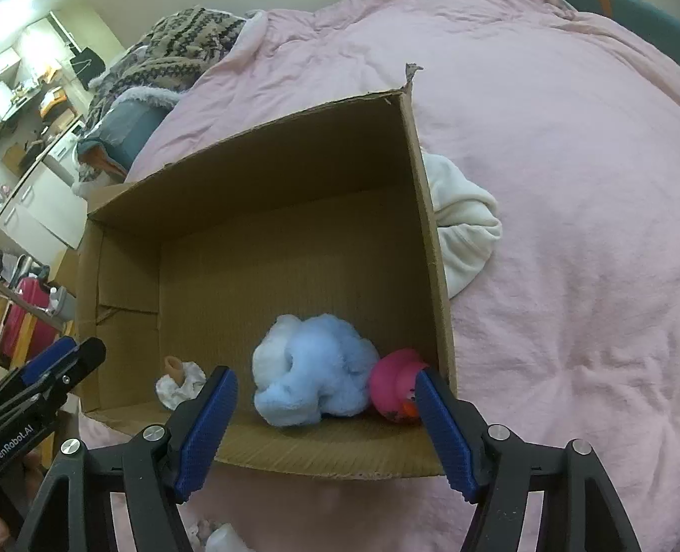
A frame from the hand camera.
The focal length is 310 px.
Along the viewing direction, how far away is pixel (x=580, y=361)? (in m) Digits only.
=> 0.173
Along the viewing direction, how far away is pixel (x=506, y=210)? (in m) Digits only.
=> 0.248
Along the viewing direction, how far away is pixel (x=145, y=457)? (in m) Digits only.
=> 0.058
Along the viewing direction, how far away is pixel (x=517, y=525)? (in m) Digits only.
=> 0.040
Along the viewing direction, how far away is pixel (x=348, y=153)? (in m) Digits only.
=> 0.189
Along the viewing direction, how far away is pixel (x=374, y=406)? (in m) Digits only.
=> 0.182
